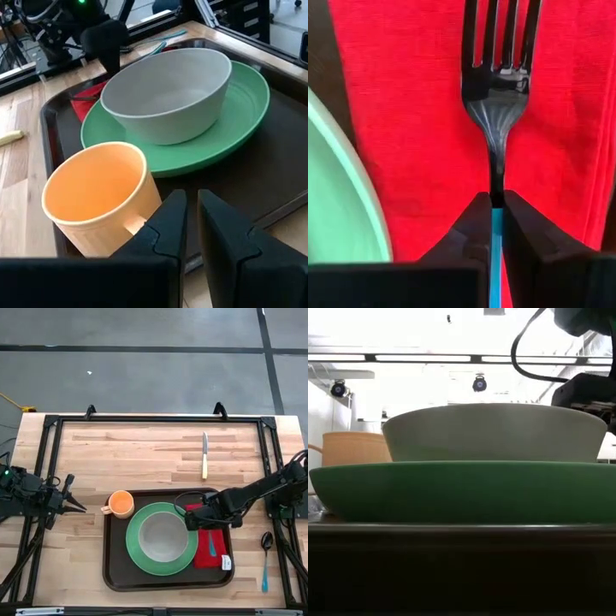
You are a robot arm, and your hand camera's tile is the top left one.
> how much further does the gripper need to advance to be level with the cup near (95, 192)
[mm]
Estimated 137 millimetres.
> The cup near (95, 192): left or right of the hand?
The answer is left.
